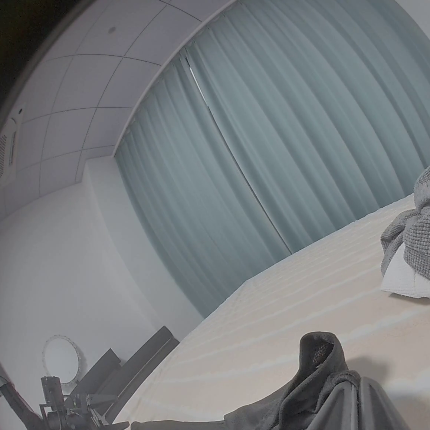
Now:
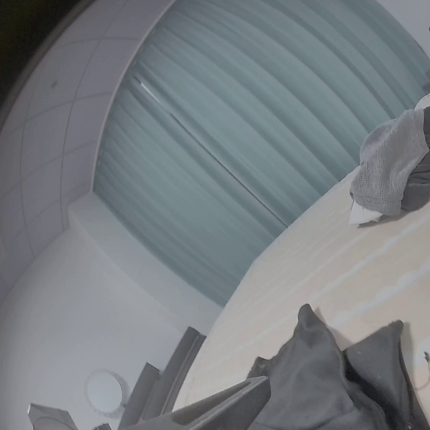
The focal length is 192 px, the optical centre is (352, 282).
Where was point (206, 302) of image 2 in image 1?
[188, 307]
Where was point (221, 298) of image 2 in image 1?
[204, 308]
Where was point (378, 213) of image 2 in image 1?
out of view
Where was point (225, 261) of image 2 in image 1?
[219, 271]
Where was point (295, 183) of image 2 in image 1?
[312, 211]
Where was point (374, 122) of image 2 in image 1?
[407, 167]
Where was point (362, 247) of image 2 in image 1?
[404, 345]
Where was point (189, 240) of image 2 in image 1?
[189, 239]
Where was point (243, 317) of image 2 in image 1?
[207, 357]
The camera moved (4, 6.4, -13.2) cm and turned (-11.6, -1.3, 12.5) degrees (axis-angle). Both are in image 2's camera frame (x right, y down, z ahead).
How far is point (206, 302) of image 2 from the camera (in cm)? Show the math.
Match in image 1: (188, 307)
Lens distortion: too large to triangulate
Depth ~ 208.1 cm
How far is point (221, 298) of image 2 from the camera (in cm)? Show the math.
Match in image 1: (204, 308)
Lens distortion: too large to triangulate
Depth ~ 215.8 cm
